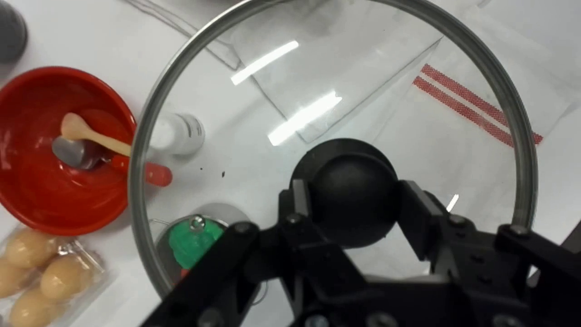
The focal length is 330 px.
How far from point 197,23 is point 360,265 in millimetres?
319

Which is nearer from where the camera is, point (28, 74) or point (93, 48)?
point (28, 74)

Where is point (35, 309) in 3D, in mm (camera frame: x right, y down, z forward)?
(-263, 149, 343)

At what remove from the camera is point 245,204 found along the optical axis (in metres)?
0.375

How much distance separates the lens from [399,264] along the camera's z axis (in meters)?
0.365

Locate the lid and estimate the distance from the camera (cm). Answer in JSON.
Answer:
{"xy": [342, 150], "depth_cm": 17.3}

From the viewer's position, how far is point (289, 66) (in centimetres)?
35.8

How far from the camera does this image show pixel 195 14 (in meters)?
0.361

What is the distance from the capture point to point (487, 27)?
34.1 cm

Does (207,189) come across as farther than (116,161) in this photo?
Yes

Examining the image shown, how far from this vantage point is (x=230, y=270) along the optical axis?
0.317 feet

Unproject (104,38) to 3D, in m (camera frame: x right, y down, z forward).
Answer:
(-0.209, -0.141, 0.372)

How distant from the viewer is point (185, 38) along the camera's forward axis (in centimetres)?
36.6

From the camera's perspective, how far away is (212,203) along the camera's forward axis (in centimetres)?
37.8

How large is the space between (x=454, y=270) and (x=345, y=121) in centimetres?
27.3

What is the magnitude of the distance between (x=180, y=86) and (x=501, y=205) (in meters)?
0.369

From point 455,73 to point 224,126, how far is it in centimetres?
25.0

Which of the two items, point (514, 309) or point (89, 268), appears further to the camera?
point (89, 268)
